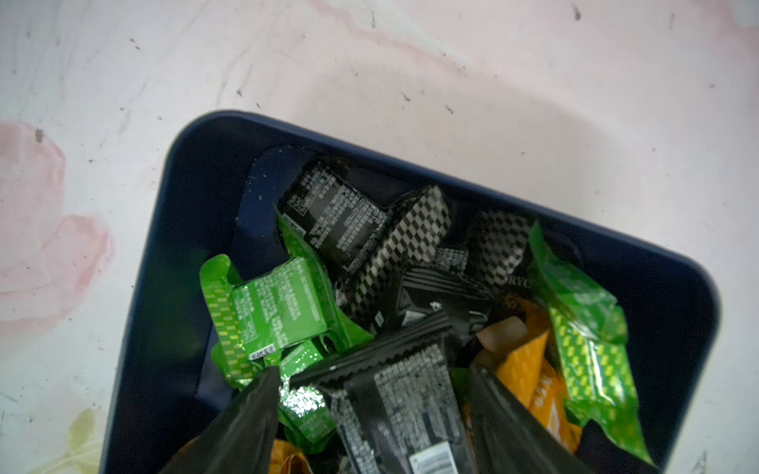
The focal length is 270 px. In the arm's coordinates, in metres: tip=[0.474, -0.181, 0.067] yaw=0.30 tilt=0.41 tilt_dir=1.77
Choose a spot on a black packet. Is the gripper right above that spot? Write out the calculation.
Black packet: pixel (394, 406)
Where the gripper would land: (374, 381)
Error right in the image ~ 0.006 m
Error up in the image ~ -0.004 m
Image right, in the arm's axes = (cos(yaw), sin(yaw)) = (cos(0.30), sin(0.30)) = (0.955, 0.296)
Image up, in the arm's axes = (-sin(yaw), cos(yaw)) = (-0.296, 0.955)
Move = error right * image right + error up * image up = 0.006 * (0.955, 0.296) + (-0.004) * (-0.296, 0.955) = (0.007, -0.002) m
New position = tip + move = (0.474, -0.181) + (0.007, -0.002) = (0.481, -0.183) m
Length of the move = sqrt(0.007**2 + (-0.002)**2) = 0.007 m
Lined up (within 0.02 m)? 0.007 < 0.02, so yes
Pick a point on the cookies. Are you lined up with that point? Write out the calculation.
Cookies: pixel (365, 250)
Where the gripper would land: (374, 381)
Error right in the image ~ -0.003 m
Error up in the image ~ 0.041 m
Image right, in the arm's axes = (cos(yaw), sin(yaw)) = (cos(0.30), sin(0.30)) = (0.955, 0.296)
Image up, in the arm's axes = (-sin(yaw), cos(yaw)) = (-0.296, 0.955)
Move = error right * image right + error up * image up = -0.003 * (0.955, 0.296) + 0.041 * (-0.296, 0.955) = (-0.015, 0.038) m
New position = tip + move = (0.474, -0.181) + (-0.015, 0.038) = (0.459, -0.143) m
Length of the move = sqrt((-0.015)**2 + 0.038**2) = 0.041 m
Lined up (within 0.02 m)? 0.041 >= 0.02, so no
